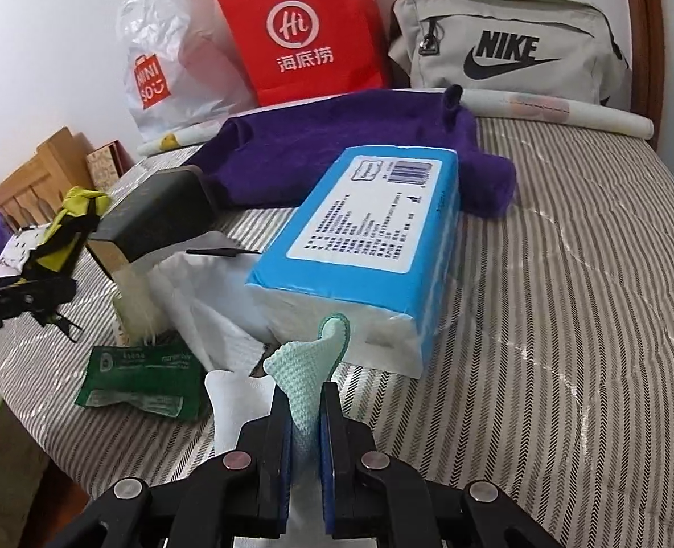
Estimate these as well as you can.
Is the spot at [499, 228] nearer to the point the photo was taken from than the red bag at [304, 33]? Yes.
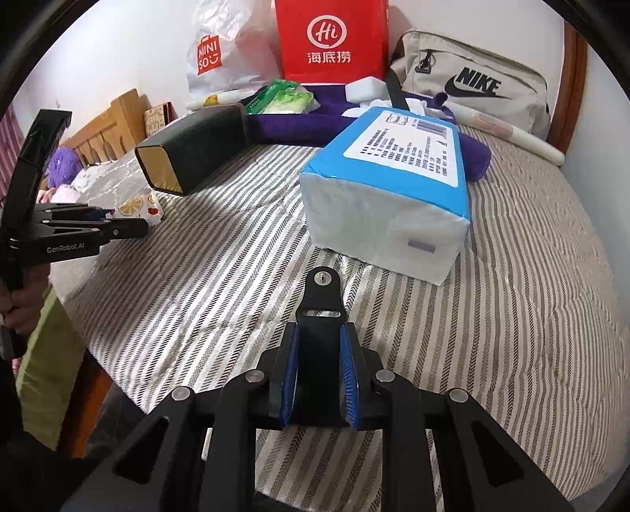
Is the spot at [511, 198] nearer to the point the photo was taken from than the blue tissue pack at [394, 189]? No.
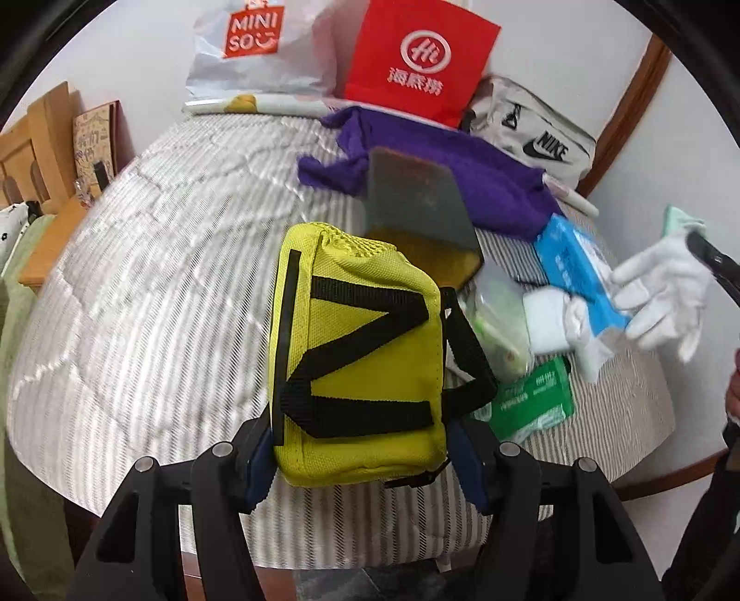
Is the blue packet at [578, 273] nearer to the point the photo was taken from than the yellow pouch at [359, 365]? No.
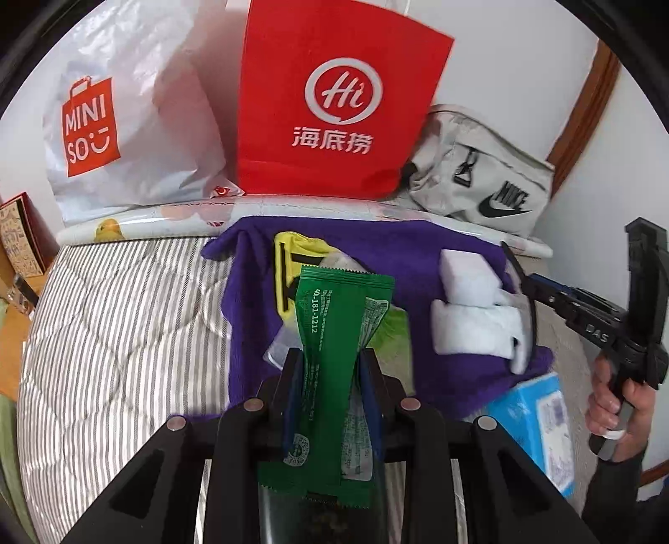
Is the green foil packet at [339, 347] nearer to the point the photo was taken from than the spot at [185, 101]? Yes.
